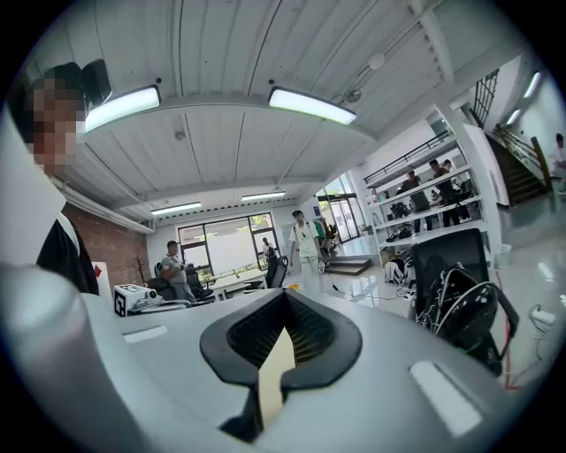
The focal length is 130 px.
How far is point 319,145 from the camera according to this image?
244.8 cm

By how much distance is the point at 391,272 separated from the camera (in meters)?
1.88

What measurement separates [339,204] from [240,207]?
4.85 meters

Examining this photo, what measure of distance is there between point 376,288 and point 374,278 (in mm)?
478

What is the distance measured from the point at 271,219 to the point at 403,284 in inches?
183.26

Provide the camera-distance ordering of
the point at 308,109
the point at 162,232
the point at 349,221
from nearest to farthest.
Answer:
the point at 308,109 → the point at 162,232 → the point at 349,221

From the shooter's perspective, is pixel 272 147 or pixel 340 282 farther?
pixel 340 282

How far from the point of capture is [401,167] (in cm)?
174.1

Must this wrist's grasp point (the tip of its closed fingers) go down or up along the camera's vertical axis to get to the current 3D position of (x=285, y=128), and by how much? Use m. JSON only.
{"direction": "up", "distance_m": 1.569}

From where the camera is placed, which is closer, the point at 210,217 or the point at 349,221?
the point at 210,217

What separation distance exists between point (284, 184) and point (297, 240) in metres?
1.68

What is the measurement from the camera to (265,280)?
2424 mm

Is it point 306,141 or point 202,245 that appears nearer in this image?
point 306,141

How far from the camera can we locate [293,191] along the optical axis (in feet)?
15.74

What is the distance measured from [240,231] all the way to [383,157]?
870.1 centimetres

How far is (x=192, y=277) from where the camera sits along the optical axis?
3144 mm

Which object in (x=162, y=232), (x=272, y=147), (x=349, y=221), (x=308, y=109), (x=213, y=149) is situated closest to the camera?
(x=308, y=109)

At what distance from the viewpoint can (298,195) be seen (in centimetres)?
543.9

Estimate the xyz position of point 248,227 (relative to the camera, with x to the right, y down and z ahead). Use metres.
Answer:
(-1.458, 0.120, 5.137)

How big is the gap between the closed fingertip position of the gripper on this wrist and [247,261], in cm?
514.7

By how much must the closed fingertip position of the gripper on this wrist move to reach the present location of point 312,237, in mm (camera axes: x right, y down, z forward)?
(515, 183, 2317)

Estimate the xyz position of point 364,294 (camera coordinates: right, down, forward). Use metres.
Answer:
(1.400, 1.222, 1.990)

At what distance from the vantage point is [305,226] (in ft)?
8.09

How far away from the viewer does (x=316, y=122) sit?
1.81 metres

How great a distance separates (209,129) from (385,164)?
874.3cm

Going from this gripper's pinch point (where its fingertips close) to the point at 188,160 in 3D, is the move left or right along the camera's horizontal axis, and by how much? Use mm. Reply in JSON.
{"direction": "left", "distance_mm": 1623}

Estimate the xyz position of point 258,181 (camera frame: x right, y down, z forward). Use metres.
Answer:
(-0.657, -1.069, 3.197)
